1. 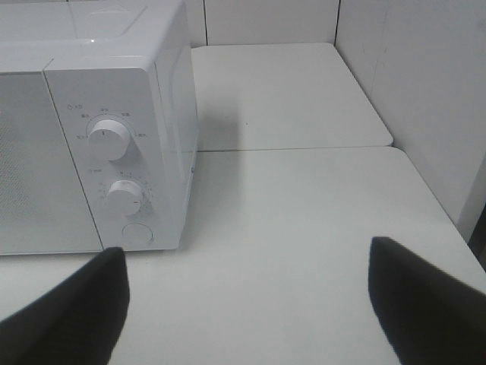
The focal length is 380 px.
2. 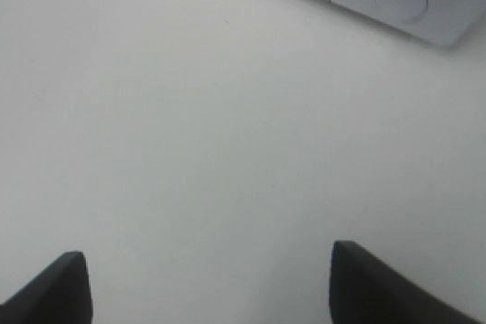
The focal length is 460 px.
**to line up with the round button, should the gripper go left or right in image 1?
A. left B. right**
A

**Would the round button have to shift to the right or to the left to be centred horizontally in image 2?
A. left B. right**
A

